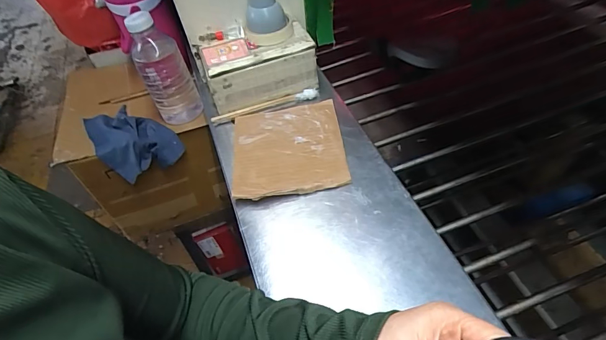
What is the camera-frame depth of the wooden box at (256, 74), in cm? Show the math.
Opposite edges: (202, 79), (314, 44)
Physical span across the view ≈ 21.1 cm
Apparent span = √((314 - 202)² + (79 - 44)²) = 117 px
Focal length ≈ 390 px
Distance = focal length × physical span / apparent span = 390 × 21.1 / 117 = 70.3 cm
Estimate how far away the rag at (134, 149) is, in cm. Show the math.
Opposite edges: (101, 161), (169, 128)
Physical span across the view ≈ 16.0 cm
Apparent span = √((169 - 101)² + (161 - 128)²) = 76 px
Distance = focal length × physical span / apparent span = 390 × 16.0 / 76 = 82.1 cm
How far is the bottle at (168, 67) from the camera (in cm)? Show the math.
Opposite edges: (136, 12), (188, 123)
Physical span across the view ≈ 24.2 cm
Apparent span = √((188 - 136)² + (123 - 12)²) = 123 px
Distance = focal length × physical span / apparent span = 390 × 24.2 / 123 = 76.7 cm
